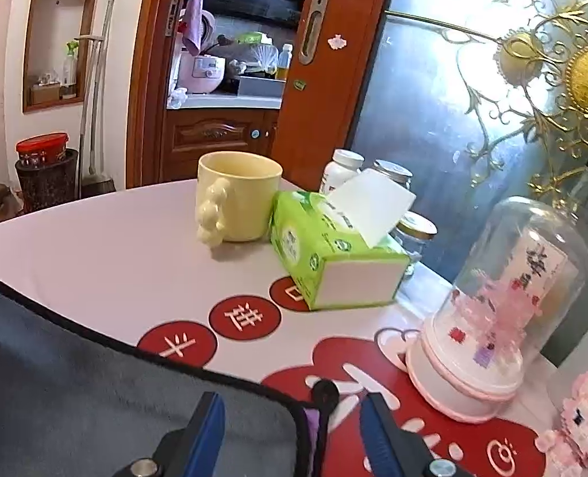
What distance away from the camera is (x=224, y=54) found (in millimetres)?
1394

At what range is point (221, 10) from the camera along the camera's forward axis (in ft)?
4.92

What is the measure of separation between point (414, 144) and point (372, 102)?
0.09 m

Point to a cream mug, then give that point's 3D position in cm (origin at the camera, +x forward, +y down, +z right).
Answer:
(239, 201), at (35.8, -3.9, -5.5)

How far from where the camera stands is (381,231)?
311 millimetres

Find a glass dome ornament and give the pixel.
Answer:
[498, 316]

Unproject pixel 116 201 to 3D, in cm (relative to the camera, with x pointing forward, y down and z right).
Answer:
(43.8, -5.9, -24.0)

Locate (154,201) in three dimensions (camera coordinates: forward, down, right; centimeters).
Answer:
(45.5, -5.7, -18.9)

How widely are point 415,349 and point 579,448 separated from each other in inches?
7.25

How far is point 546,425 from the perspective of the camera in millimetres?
239

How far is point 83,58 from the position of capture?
1.18 meters

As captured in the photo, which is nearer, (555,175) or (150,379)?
(150,379)

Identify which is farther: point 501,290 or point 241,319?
point 241,319

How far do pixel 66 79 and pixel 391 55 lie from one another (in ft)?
4.59

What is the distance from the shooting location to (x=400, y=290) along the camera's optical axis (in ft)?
1.26

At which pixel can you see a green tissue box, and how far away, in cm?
(337, 259), 29.7 cm

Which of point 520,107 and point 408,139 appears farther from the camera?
point 408,139

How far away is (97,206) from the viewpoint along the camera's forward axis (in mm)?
419

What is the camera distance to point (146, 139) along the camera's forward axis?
3.609ft

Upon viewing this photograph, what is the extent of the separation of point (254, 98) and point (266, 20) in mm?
740
